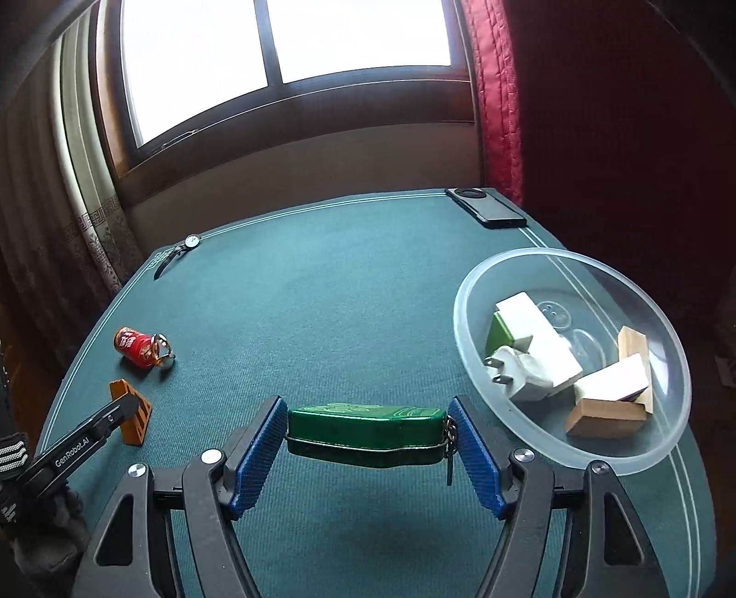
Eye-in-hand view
1. What's the depth to the black-strap wristwatch near (x=179, y=249) (cm)?
43.3
2. Order the black phone near (x=488, y=209) and the spot at (x=182, y=463) by distance to the camera: which is closest?
spot at (x=182, y=463)
3. From where the camera sits, does the teal felt table near (x=322, y=285) lie nearer than the spot at (x=146, y=276)?
Yes.
4. Depth check: which is nearer the camera, the spot at (x=345, y=144) or the flat green metal tin near (x=367, y=426)?
flat green metal tin near (x=367, y=426)
5. whats closer to the camera the spot at (x=299, y=213) or the spot at (x=316, y=307)
spot at (x=316, y=307)
